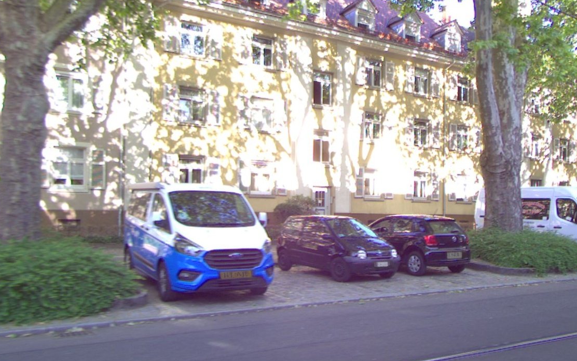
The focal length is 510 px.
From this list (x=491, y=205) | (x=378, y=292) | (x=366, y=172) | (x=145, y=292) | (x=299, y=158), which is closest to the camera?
(x=145, y=292)

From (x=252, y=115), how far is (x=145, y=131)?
545 cm

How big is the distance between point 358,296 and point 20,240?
600 centimetres

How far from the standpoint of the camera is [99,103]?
20849 millimetres

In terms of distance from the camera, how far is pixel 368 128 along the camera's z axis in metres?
28.1

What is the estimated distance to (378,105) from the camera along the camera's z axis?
28185mm

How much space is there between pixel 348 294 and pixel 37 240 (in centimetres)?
566

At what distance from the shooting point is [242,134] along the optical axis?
24.2 metres

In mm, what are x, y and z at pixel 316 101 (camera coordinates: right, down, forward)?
(1461, -3833, 26152)

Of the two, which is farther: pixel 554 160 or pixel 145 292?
pixel 554 160

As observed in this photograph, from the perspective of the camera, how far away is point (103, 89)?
68.8ft

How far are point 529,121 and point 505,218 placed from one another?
883 inches

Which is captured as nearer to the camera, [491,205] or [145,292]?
[145,292]

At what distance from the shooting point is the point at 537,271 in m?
12.8

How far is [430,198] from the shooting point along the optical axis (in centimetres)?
2987

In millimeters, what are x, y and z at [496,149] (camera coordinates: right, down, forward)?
(5886, -838, 14330)

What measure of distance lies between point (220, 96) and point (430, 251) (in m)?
14.2

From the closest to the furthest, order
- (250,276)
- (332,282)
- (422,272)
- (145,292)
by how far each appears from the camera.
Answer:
1. (250,276)
2. (145,292)
3. (332,282)
4. (422,272)

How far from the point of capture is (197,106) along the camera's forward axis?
77.5ft

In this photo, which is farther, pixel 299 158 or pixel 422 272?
pixel 299 158

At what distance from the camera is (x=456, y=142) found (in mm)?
31463

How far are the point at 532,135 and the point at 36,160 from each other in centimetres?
3348

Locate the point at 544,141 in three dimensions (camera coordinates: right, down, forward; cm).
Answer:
(1760, -261, 3483)
